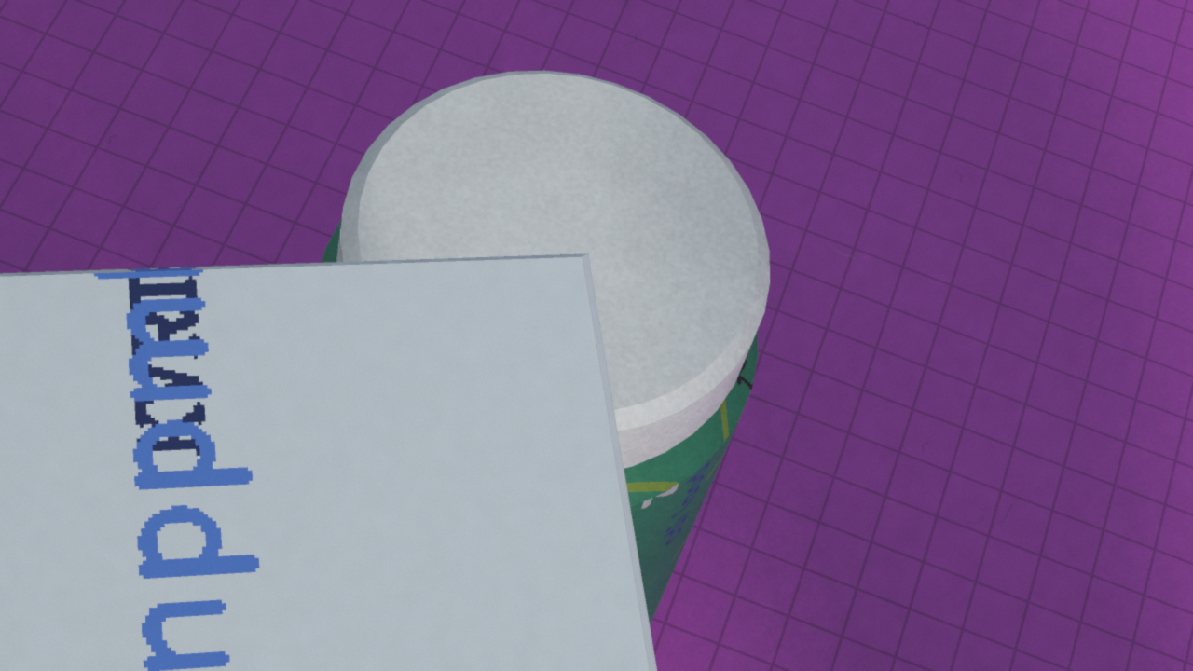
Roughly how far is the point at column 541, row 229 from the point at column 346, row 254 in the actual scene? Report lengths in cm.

about 2.5 cm

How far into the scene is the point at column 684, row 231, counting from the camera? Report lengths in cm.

about 30.4 cm

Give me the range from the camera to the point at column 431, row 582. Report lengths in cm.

about 17.7 cm

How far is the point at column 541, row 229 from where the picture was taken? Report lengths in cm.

about 30.0 cm

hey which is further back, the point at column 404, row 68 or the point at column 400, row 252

the point at column 404, row 68

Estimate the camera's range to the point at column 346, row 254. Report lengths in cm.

about 29.6 cm

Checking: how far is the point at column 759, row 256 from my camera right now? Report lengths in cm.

about 30.4 cm

